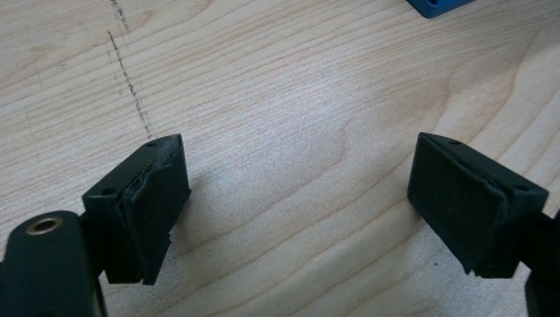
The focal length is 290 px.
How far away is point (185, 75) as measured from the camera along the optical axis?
0.409 ft

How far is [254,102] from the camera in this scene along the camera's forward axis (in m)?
0.119

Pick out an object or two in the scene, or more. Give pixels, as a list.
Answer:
- rack [436,5]

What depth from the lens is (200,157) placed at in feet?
0.358

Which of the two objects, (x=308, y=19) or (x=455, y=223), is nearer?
(x=455, y=223)

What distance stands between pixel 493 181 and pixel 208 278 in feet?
0.271

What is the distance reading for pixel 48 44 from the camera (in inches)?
5.17

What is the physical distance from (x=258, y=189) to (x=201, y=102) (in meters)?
0.045

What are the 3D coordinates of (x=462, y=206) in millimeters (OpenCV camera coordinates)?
(44, 12, 69)

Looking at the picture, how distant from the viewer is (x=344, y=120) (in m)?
0.116

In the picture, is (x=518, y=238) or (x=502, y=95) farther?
(x=502, y=95)

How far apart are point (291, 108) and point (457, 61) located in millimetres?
80

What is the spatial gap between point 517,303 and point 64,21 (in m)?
0.215

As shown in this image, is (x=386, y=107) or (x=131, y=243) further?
(x=386, y=107)

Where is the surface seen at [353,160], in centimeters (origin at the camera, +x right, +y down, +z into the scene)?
(2.8, 0.1, 10.9)

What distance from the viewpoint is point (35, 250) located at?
55 millimetres

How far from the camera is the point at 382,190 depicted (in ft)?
0.341

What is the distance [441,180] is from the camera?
0.077 meters
